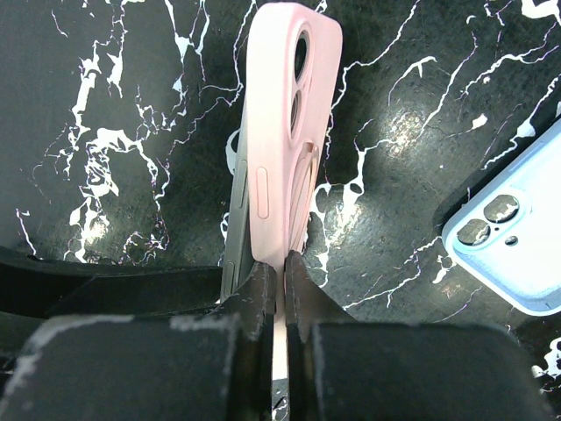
Question: distance camera the spot at <412, 241>
Measure in inches.
Answer: 7.5 inches

Question: Could you estimate how much farther the spot at <343, 160> is from the camera than the spot at <319, 292>, in inches?
Answer: 3.3 inches

Question: Hey, which is nearer the camera, the spot at <346, 23> or the spot at <500, 248>?
Answer: the spot at <346, 23>

Question: Give me the depth of the spot at <415, 175>. Measure in inches.
Answer: 6.9 inches

Question: What distance is the spot at <409, 31> from the camera at, in inches?
Answer: 6.0 inches

Question: Now find how far the spot at <346, 23> is from the spot at <343, 160>. Measure in inches.
Answer: 2.5 inches

